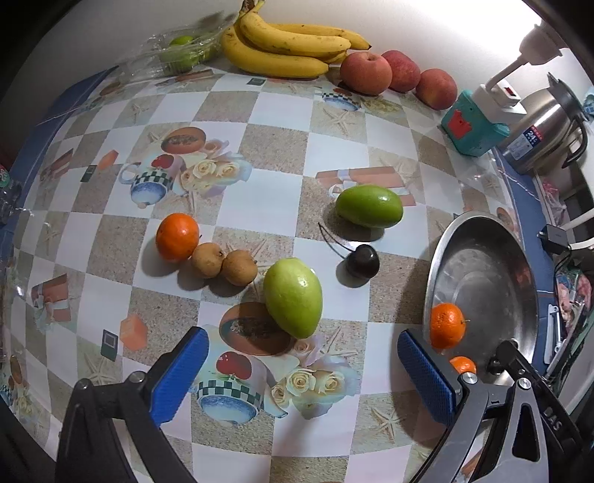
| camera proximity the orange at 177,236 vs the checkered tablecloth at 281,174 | The orange. |
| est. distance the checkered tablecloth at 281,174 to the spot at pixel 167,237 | 11.4cm. |
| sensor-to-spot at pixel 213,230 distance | 17.6cm. |
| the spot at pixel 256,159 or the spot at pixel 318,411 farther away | The spot at pixel 256,159. |
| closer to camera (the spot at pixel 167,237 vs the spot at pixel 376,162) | The spot at pixel 167,237. |
